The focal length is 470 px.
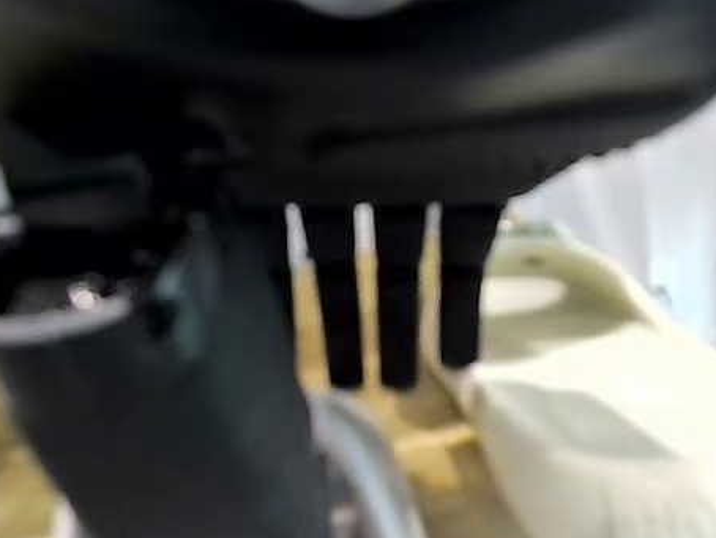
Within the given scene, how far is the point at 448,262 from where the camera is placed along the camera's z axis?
4.16 inches

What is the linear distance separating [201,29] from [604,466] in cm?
12.9

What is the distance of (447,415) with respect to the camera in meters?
0.19

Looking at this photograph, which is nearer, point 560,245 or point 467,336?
point 467,336

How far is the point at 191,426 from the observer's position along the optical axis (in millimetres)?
61

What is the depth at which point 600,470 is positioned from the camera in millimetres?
117

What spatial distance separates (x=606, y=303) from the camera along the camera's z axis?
0.19 m

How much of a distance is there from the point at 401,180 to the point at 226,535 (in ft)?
0.20

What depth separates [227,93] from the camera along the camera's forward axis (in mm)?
51

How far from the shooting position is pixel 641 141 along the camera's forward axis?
5.9cm

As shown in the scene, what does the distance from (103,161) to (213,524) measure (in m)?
0.05

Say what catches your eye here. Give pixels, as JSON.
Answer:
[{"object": "grey slipper", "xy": [361, 527]}, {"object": "cream slipper", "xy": [631, 464]}]

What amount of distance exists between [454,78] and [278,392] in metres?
0.05

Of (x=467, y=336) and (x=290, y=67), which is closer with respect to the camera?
(x=290, y=67)

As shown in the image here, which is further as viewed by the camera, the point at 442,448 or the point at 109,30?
the point at 442,448

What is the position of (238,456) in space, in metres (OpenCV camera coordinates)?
(-0.017, 0.027, 0.067)

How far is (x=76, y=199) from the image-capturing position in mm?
60

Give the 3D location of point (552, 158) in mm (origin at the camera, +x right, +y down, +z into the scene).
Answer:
(26, -15, 62)
